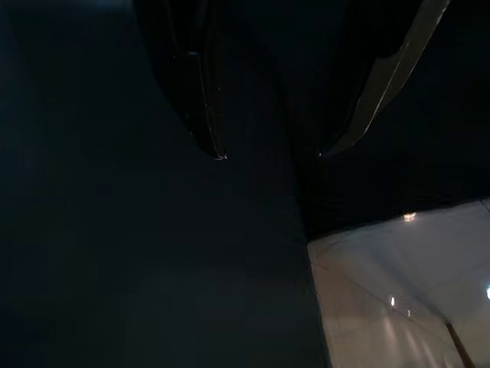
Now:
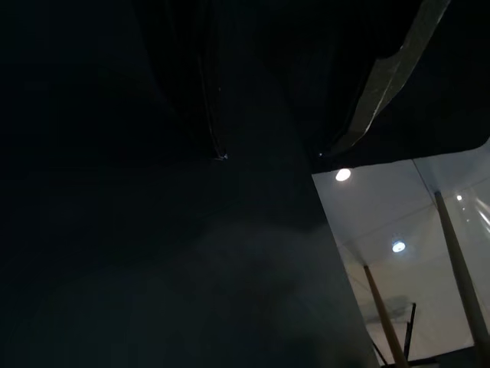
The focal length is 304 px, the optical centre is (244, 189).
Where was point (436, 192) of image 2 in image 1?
out of view
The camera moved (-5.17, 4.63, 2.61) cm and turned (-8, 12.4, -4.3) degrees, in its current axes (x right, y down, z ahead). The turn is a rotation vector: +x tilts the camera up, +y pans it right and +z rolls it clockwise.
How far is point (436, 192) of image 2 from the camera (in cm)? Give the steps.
Match in image 1: out of view, so can't triangulate
Estimated depth ≈ 104.6 cm
